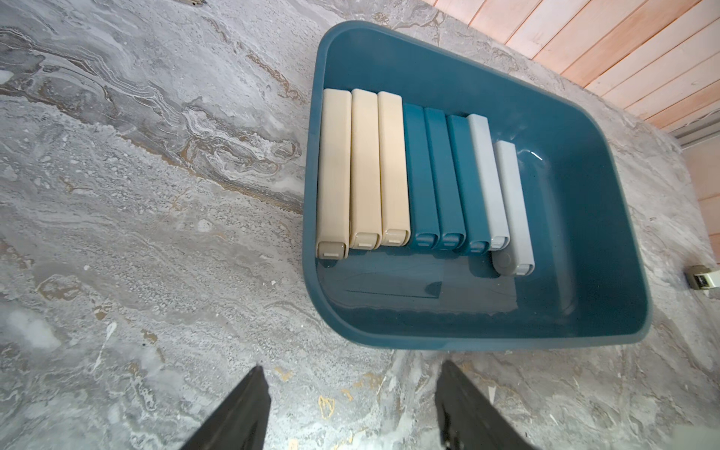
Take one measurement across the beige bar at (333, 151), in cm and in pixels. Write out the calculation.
Real size ≈ 13.9 cm
Edge pixels: (332, 259), (335, 89)
Size in pixels = √((335 - 332)² + (259 - 89)²) = 170 px
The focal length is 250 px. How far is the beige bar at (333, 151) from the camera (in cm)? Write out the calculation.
Distance = focal length · real size / size in pixels = 250 · 13.9 / 170 = 20.4 cm
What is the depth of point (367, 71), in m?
0.23
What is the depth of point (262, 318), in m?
0.20
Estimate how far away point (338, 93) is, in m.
0.22
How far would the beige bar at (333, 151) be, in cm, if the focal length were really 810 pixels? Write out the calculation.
Distance = focal length · real size / size in pixels = 810 · 13.9 / 170 = 66.2 cm
